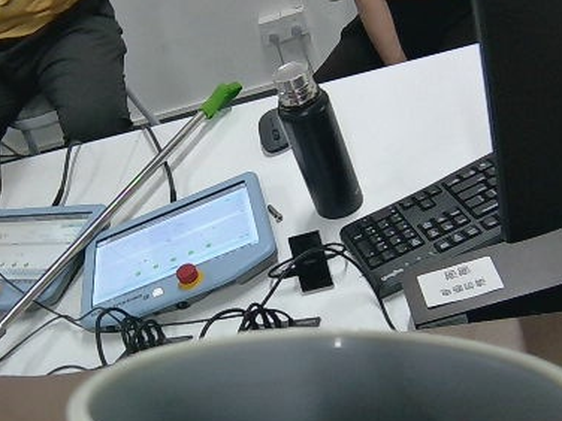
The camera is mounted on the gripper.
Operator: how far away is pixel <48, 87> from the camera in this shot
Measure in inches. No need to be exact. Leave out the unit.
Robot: 63
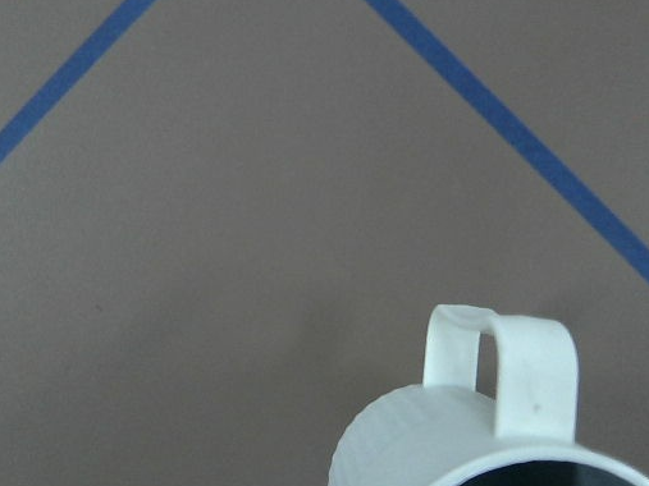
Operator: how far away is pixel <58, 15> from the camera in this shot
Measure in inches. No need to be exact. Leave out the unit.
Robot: 10
